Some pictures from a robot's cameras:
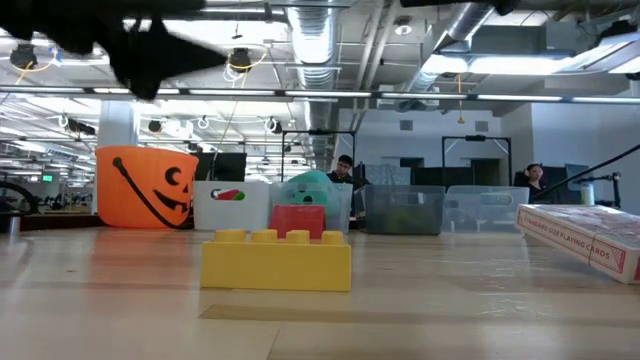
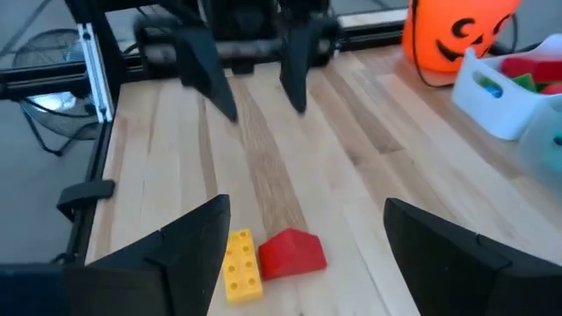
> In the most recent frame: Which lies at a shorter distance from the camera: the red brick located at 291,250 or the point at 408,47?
The red brick located at 291,250
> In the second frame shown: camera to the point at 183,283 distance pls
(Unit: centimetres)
About 6.8 cm
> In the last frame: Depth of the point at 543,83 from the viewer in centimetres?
About 42.9 cm
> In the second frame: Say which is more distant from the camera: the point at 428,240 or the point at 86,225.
The point at 86,225
